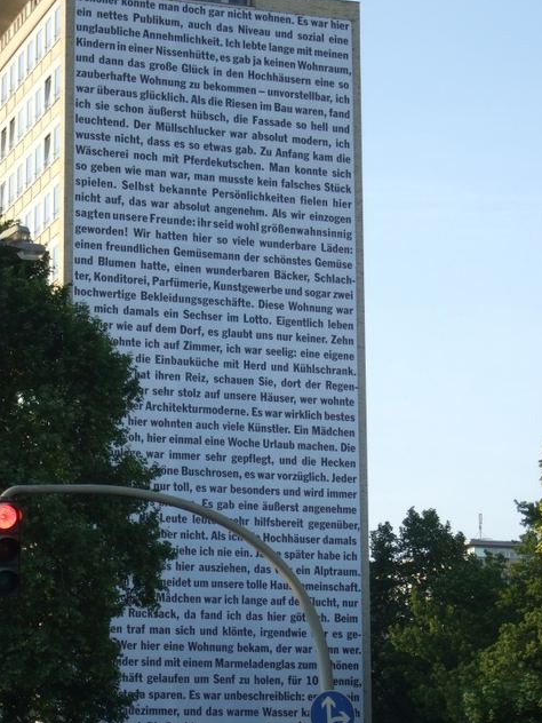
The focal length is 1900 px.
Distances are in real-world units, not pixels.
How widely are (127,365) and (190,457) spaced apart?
27.8 m

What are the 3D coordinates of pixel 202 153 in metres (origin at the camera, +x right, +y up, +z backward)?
(-2.86, 8.72, -79.99)

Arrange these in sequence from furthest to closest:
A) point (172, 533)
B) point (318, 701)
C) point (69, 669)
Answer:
point (172, 533) → point (69, 669) → point (318, 701)

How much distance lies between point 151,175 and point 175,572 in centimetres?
1651

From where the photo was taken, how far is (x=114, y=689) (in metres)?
45.6

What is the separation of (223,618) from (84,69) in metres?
23.5

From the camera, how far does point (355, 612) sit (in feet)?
259

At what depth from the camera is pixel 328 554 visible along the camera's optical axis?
258 ft

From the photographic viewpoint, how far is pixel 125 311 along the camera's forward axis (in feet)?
253

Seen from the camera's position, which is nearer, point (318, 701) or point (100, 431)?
point (318, 701)

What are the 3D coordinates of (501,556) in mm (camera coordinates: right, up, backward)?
(9162, -7753, -75666)

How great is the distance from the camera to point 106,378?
160 ft

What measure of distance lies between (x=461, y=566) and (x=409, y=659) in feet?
15.0

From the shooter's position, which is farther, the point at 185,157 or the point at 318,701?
the point at 185,157

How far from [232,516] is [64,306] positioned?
94.9 ft

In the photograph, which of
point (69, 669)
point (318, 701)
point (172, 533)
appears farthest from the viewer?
point (172, 533)

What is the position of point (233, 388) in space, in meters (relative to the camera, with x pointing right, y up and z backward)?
(-1.53, -1.11, -78.29)

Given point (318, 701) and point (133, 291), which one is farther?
point (133, 291)

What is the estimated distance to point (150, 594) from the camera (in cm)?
4811

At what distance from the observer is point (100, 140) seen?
7895 cm

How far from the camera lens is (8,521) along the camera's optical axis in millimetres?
25197

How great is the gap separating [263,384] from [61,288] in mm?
29155

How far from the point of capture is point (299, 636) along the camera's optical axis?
77.2 meters
